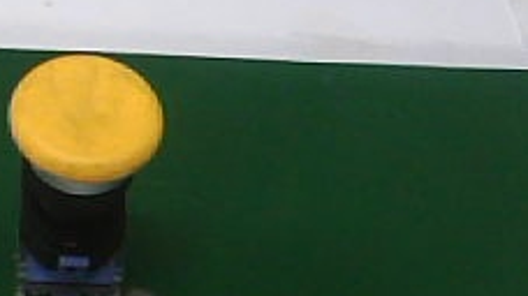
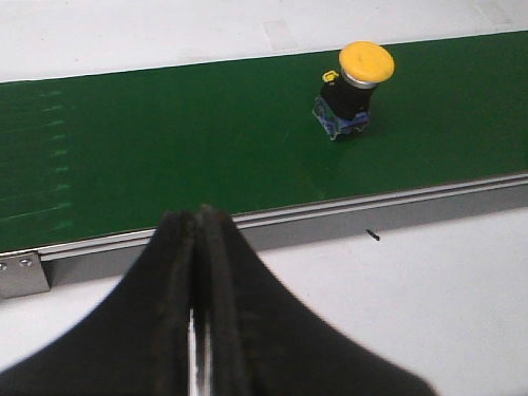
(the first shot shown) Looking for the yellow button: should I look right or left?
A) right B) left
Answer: B
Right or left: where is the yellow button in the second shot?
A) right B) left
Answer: A
